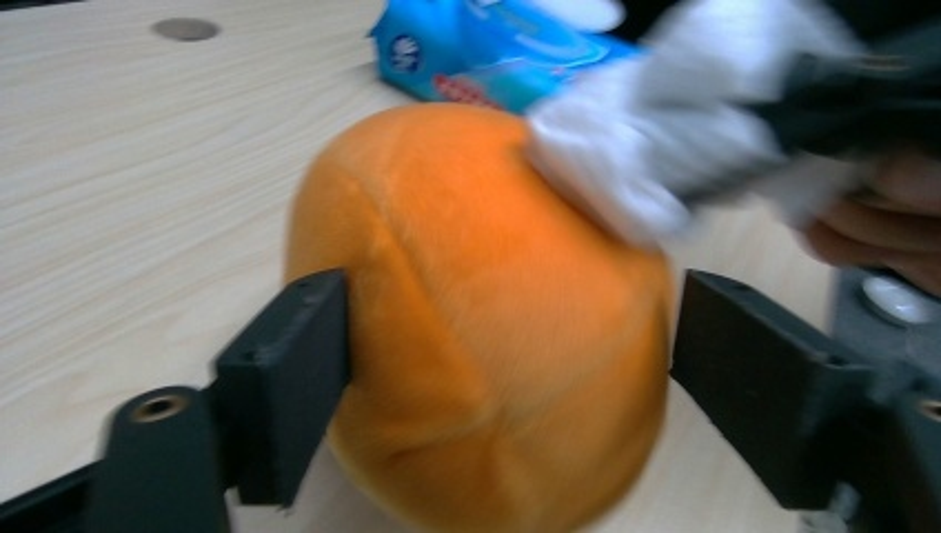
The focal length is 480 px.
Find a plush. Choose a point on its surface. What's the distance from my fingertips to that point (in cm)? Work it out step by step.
Where the fingertips would meet: pixel (511, 298), depth ≈ 11.4 cm
Plush: pixel (496, 427), depth ≈ 8.0 cm
Ahead = object depth - fingertip depth = 8.0 - 11.4 = -3.4 cm
Right of the fingertips ≈ -0.5 cm
Down from the fingertips ≈ 1.9 cm
Straight-line distance = sqrt(ahead^2 + right^2 + down^2) = sqrt((-3.4)^2 + (-0.5)^2 + 1.9^2) = 3.9 cm
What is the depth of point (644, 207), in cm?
9.4
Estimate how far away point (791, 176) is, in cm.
11.4
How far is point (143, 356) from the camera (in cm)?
19.2
